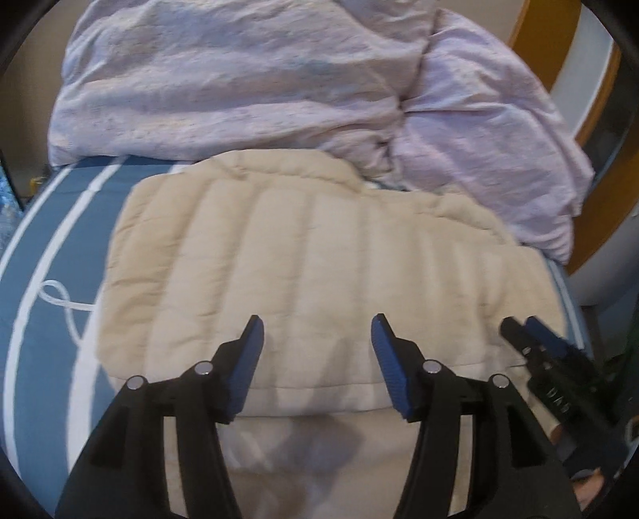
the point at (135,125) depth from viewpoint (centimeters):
22.9
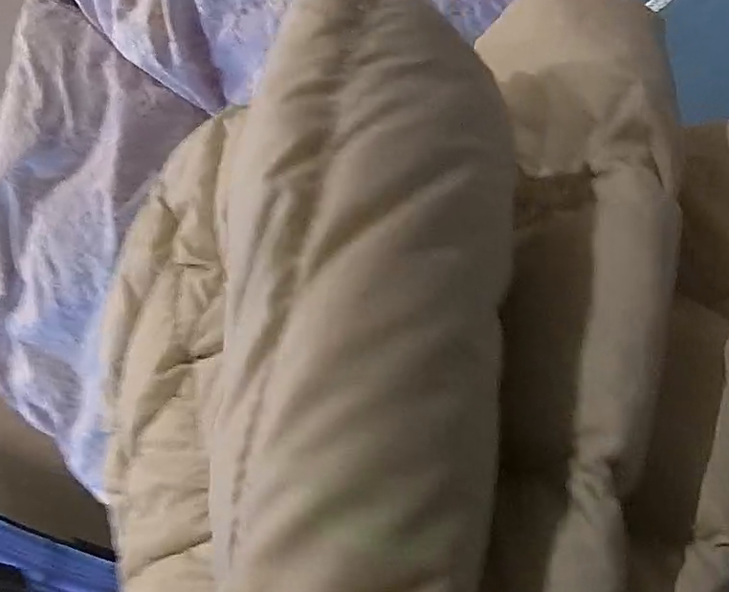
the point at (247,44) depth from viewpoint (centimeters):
33.1
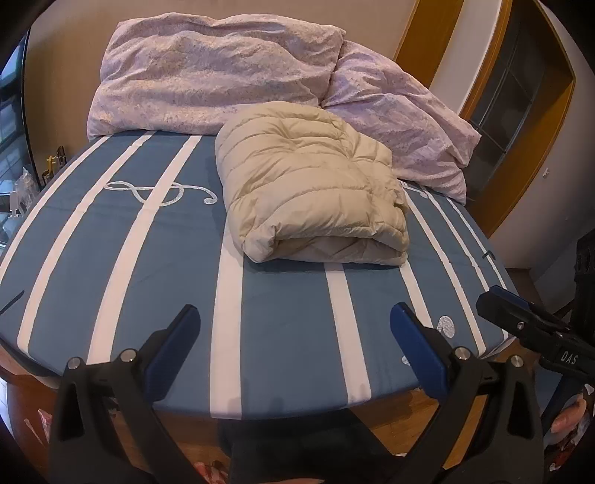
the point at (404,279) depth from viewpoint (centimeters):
32.8
